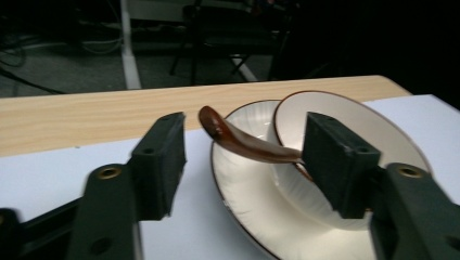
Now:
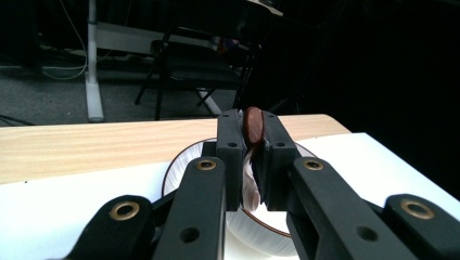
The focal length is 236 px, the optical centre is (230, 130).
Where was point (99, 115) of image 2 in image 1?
[137, 86]
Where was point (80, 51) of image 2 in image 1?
[115, 24]
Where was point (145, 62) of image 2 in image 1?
[178, 31]
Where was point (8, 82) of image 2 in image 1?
[55, 59]
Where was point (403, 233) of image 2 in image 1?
on the gripper
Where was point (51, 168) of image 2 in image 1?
[99, 134]
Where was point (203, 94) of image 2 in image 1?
[237, 62]
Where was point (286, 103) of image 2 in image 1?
[328, 67]
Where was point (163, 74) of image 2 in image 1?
[196, 42]
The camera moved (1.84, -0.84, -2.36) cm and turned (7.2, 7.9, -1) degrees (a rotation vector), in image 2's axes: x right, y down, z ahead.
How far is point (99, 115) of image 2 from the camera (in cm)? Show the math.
Same point in image 1: (137, 86)
Lens distortion: small
Without the rotation = (137, 86) rotated by (-7.2, -7.9, 1) degrees = (99, 112)
Parallax in y = 112 − 115 = -3 px, too small to triangulate
Depth ≈ 120.1 cm
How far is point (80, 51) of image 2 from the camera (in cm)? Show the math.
Same point in image 1: (115, 24)
Lens distortion: small
Without the rotation = (115, 24) rotated by (-7.2, -7.9, 1) degrees = (80, 49)
Parallax in y = 49 − 51 = -2 px, too small to triangulate
Depth ≈ 151.5 cm
